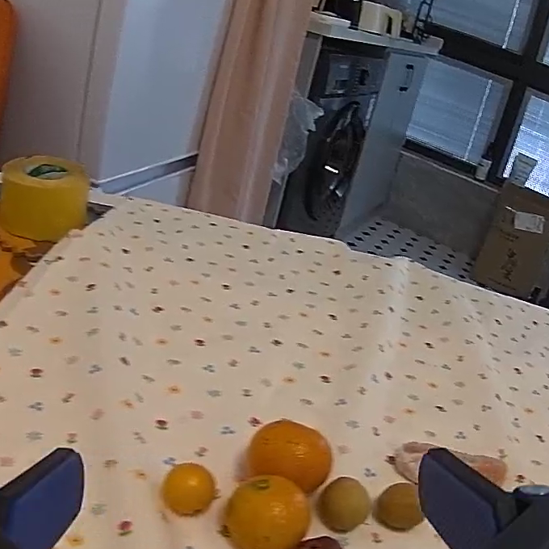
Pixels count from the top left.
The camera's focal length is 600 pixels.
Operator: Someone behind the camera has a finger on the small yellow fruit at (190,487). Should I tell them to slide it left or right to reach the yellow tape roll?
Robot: left
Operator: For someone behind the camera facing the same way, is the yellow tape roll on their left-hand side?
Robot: yes
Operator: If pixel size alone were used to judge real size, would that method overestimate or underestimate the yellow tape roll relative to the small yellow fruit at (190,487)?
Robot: underestimate
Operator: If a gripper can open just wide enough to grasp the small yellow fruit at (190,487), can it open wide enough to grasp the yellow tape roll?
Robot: no
